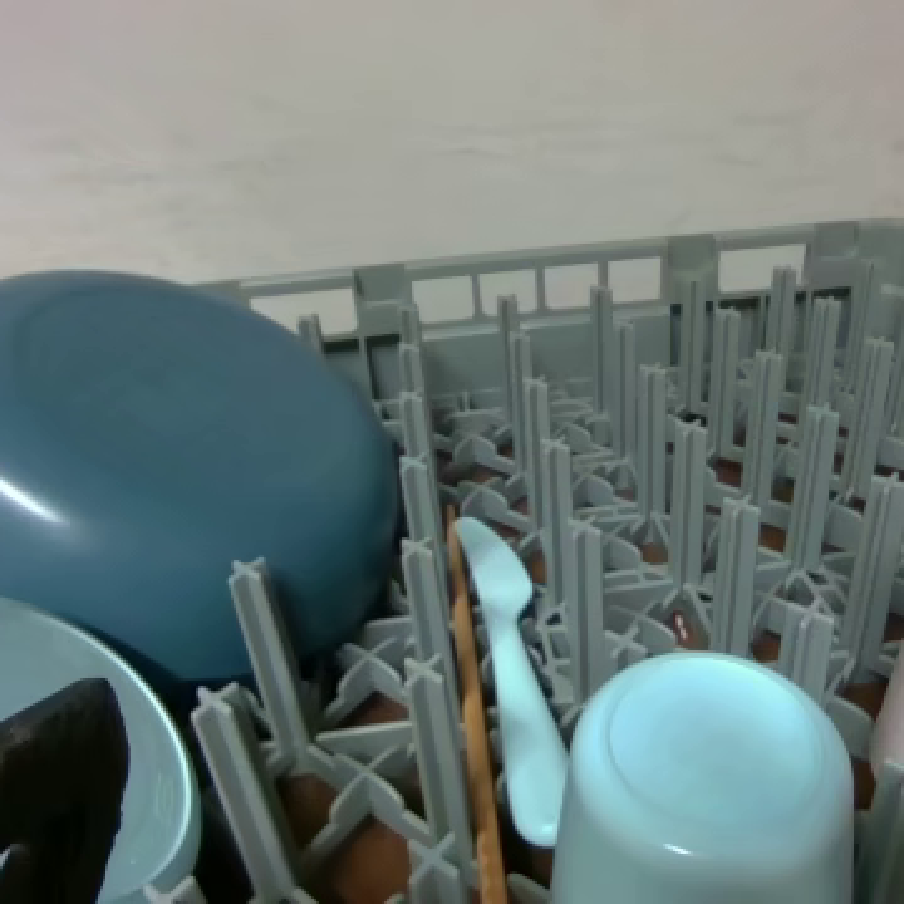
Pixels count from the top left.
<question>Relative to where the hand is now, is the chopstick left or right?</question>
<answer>left</answer>
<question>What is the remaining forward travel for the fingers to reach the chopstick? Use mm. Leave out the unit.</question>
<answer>190</answer>
